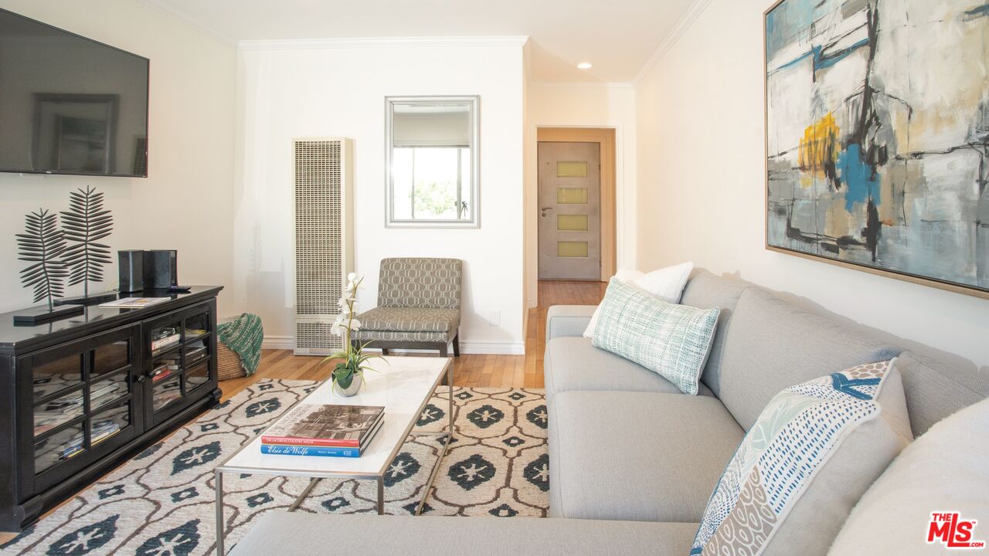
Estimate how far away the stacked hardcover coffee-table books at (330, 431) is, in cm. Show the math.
Endpoints: (264, 431), (376, 434)
True size: about 33.6 cm
Apparent size = sqrt((376 - 264)^2 + (434 - 431)^2) = 112 px
Focal length: about 540 px
Depth = focal length * true size / apparent size = 540 * 33.6 / 112 = 162.0 cm
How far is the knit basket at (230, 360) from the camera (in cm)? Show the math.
Endpoints: (221, 342), (221, 381)
True size: about 25.3 cm
Apparent size = 381 - 342 = 39 px
Depth = focal length * true size / apparent size = 540 * 25.3 / 39 = 350.3 cm
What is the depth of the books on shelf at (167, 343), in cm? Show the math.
Endpoints: (151, 346), (180, 337)
True size: about 15.0 cm
Apparent size = sqrt((180 - 151)^2 + (346 - 337)^2) = 30 px
Depth = focal length * true size / apparent size = 540 * 15.0 / 30 = 270.0 cm
